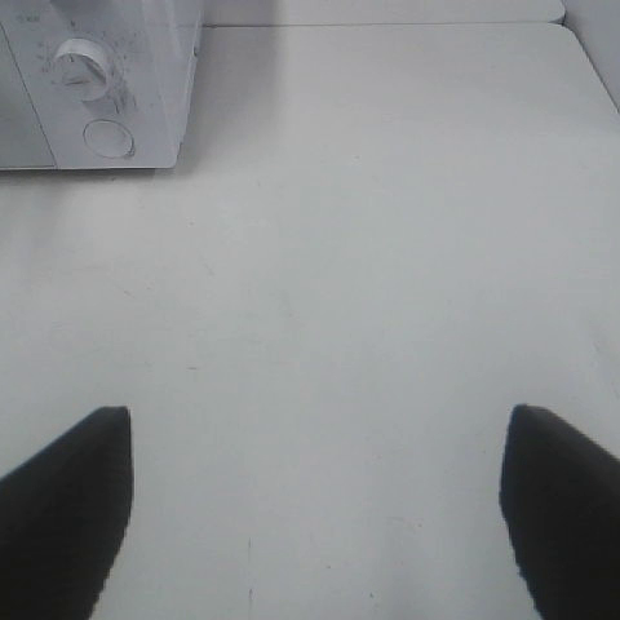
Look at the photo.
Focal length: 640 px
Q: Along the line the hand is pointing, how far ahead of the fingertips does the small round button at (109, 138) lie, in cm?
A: 39.8
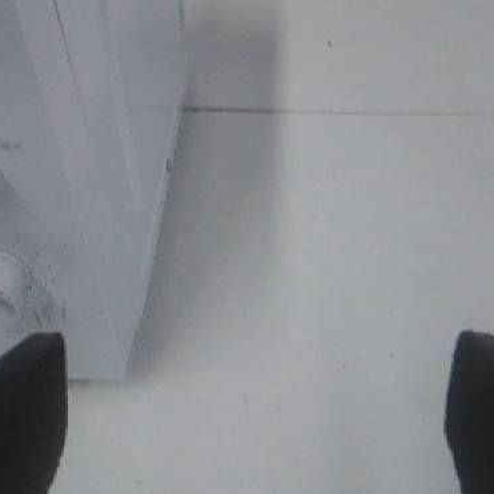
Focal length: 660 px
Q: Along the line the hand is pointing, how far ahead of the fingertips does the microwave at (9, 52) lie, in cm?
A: 11.5
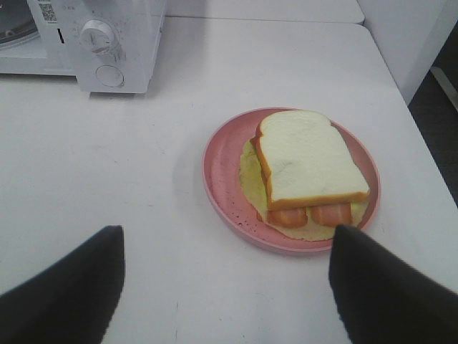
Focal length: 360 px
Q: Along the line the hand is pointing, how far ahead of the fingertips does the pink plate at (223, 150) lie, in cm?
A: 32.8
